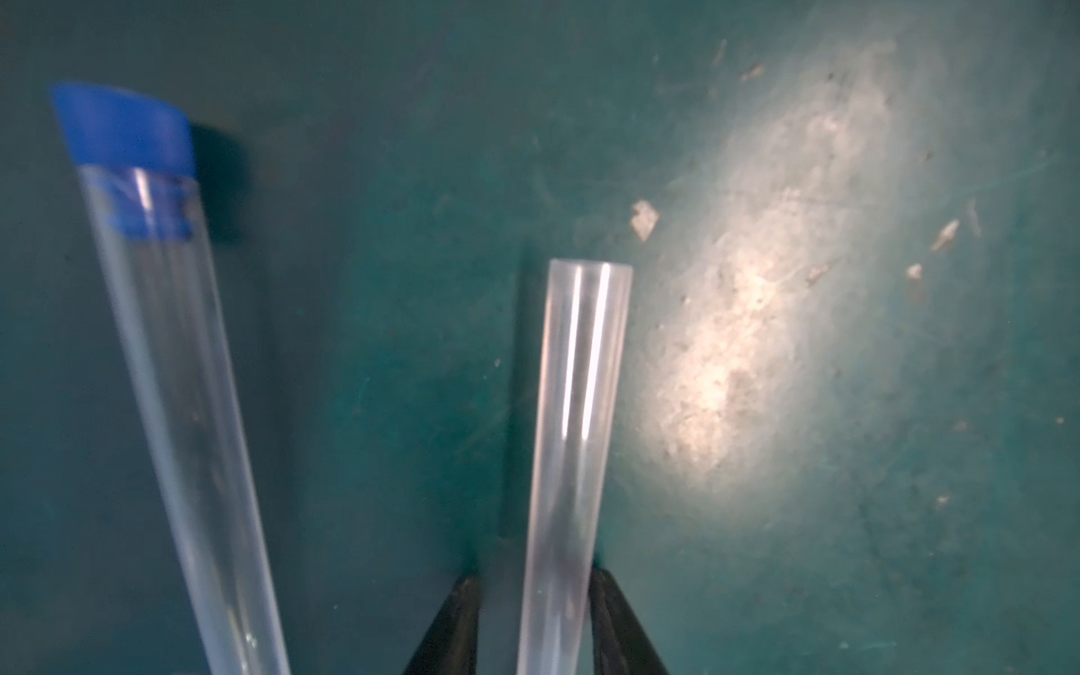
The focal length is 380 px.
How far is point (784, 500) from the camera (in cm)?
9.1
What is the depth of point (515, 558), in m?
0.093
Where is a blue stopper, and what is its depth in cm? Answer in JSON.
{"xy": [121, 127], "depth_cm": 5.7}
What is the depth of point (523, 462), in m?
0.087
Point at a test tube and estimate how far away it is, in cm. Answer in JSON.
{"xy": [583, 399], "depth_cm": 7.8}
